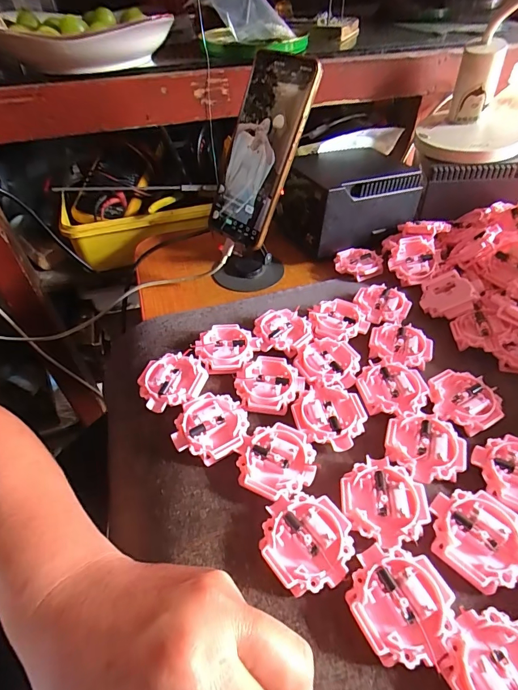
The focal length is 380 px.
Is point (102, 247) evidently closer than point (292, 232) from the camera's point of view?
No

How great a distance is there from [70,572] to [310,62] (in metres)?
0.40

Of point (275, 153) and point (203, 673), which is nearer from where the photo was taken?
point (203, 673)

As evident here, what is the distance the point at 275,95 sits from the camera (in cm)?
34.6

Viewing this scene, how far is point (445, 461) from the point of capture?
257 millimetres

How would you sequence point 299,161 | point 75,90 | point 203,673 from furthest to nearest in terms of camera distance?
point 299,161
point 75,90
point 203,673

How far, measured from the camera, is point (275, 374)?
31.6 cm

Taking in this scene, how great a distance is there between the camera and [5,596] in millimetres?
185

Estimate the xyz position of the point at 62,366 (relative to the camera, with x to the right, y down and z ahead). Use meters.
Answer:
(-0.319, 0.035, 0.621)

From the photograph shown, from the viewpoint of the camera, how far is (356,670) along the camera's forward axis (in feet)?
0.64

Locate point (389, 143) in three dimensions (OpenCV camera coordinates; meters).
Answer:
(0.182, -0.281, 0.534)

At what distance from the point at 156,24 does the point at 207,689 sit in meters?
0.49

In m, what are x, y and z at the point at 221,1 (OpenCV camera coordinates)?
(-0.043, -0.398, 0.443)

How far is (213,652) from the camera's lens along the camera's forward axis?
0.472ft

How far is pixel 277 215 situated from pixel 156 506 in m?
0.37

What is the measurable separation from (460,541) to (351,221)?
33.1 cm

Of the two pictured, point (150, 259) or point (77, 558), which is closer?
point (77, 558)

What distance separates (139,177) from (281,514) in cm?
53.3

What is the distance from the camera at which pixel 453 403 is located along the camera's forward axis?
0.29 meters

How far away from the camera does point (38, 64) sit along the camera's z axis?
375 mm

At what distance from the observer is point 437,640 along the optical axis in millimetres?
195

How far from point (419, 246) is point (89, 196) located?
45.1 cm

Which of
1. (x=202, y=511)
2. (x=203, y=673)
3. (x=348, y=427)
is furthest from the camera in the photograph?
(x=348, y=427)
